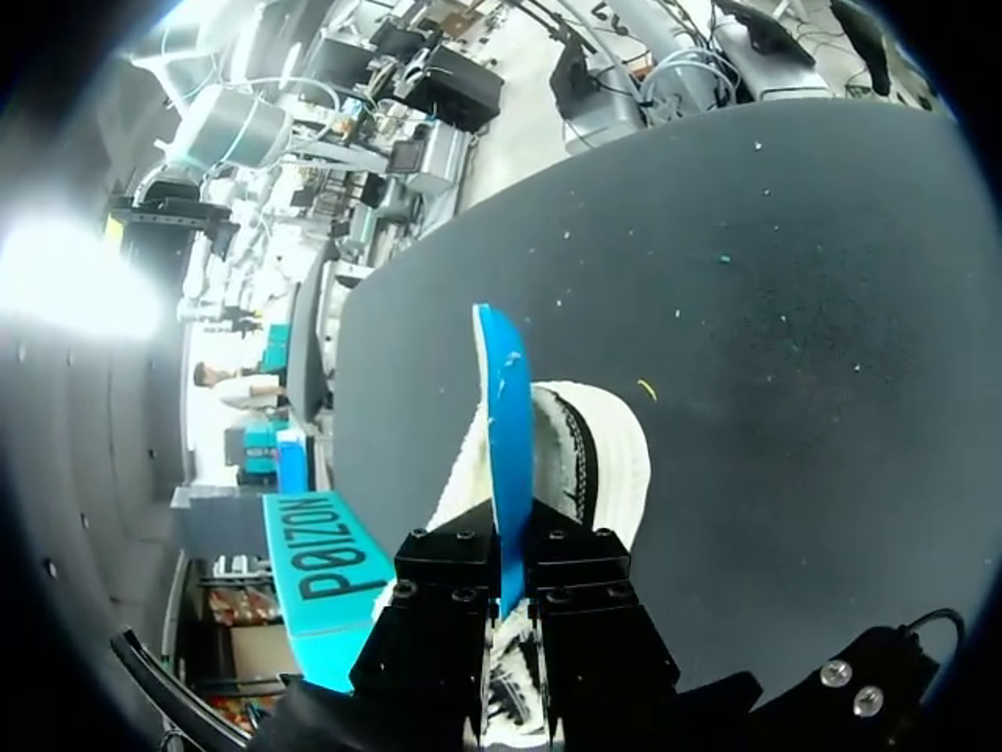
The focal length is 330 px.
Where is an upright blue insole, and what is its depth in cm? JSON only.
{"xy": [503, 423], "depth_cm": 9.2}
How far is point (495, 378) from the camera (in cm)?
9.4
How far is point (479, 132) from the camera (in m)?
1.626
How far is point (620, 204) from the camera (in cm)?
15.6
